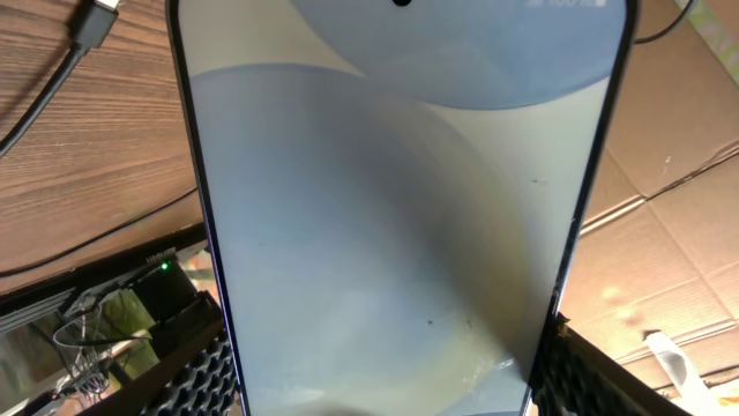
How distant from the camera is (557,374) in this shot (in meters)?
0.084

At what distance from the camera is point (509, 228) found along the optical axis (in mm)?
73

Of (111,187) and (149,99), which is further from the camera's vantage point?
(111,187)

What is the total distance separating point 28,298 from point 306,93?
1.512ft

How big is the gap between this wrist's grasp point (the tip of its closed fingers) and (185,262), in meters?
0.480

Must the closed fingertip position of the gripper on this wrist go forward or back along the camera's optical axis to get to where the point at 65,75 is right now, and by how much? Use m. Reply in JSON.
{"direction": "forward", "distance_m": 0.082}

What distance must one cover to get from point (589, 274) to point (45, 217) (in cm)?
92.8

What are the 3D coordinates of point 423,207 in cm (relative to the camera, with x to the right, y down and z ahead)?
(1.0, 0.0, 7.2)

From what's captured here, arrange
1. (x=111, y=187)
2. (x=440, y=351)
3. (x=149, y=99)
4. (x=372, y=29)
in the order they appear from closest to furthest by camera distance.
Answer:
(x=372, y=29) → (x=440, y=351) → (x=149, y=99) → (x=111, y=187)

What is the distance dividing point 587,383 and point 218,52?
3.55 inches

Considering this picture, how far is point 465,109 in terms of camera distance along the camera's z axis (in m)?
0.064

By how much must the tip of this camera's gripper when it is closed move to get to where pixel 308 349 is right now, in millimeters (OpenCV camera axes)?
(-13, -1, -8)

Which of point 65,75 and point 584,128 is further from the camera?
point 65,75

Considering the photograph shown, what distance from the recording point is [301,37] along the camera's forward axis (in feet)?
0.197

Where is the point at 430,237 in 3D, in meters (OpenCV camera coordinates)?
(0.012, 0.006, 0.075)

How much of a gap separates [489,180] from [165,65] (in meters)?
0.224

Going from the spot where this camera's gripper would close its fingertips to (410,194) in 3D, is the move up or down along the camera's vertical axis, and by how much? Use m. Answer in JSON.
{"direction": "up", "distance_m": 0.036}

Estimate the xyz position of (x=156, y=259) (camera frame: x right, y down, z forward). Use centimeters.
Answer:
(-27.3, 6.5, 47.6)

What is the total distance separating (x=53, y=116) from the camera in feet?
0.659

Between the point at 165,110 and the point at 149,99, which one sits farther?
the point at 165,110

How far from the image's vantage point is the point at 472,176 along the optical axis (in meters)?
0.069

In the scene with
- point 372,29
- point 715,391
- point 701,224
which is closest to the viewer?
point 372,29

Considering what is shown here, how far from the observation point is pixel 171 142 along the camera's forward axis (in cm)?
30.4

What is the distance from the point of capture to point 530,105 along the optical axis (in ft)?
0.209

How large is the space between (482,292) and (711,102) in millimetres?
877

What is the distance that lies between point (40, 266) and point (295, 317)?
1.292ft

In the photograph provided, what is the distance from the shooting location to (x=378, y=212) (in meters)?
0.073
